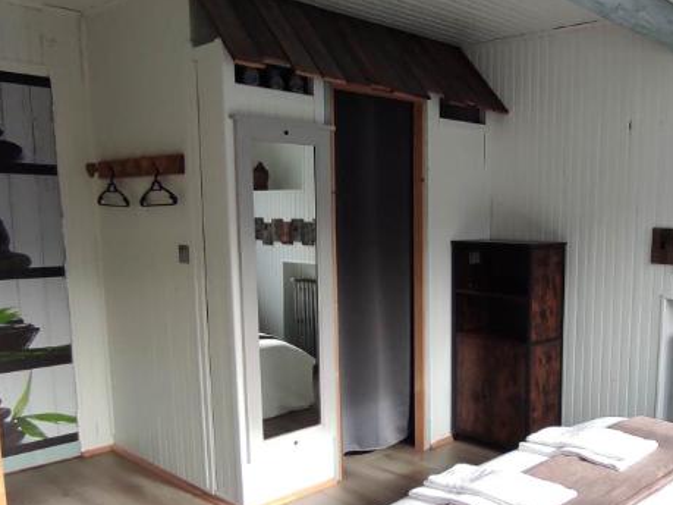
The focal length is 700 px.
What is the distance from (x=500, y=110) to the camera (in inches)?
161

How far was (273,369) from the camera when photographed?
3.47 metres

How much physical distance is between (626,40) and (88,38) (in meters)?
2.80

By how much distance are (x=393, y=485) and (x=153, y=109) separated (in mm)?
2184

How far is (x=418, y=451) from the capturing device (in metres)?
4.04

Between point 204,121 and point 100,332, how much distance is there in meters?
1.58

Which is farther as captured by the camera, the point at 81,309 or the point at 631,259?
the point at 81,309

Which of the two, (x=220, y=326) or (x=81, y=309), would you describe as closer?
(x=220, y=326)

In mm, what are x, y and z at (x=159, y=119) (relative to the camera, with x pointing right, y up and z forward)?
(-786, 602, 3646)

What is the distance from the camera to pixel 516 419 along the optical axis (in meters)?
3.85

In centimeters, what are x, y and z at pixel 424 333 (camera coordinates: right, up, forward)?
(52, -48, 404)

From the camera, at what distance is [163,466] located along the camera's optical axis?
3875 mm

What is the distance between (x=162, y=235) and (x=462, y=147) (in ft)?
5.65

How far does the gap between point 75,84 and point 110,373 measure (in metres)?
1.56

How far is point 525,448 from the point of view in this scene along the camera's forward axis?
2455mm

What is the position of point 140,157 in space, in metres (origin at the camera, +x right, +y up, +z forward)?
(-0.90, 0.43, 3.75)

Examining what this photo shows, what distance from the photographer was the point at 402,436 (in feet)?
13.6

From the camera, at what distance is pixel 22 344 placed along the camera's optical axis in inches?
160

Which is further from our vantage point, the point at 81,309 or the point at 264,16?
the point at 81,309

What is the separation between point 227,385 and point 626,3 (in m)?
2.40

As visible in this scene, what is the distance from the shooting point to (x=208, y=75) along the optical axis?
329cm
